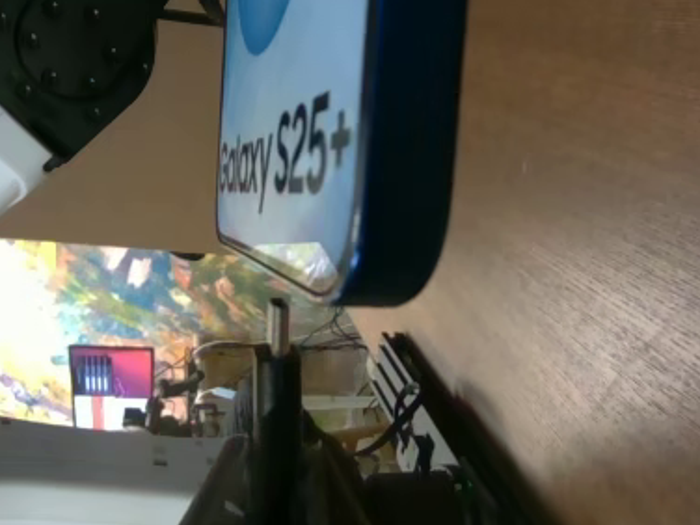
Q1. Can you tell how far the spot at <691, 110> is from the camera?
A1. approximately 29.6 cm

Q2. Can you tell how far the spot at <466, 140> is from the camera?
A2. approximately 49.1 cm

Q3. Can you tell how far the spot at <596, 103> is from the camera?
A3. approximately 35.5 cm

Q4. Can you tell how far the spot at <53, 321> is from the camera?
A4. approximately 234.5 cm

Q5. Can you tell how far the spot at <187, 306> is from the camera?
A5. approximately 250.8 cm

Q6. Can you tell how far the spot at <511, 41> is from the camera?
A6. approximately 43.7 cm

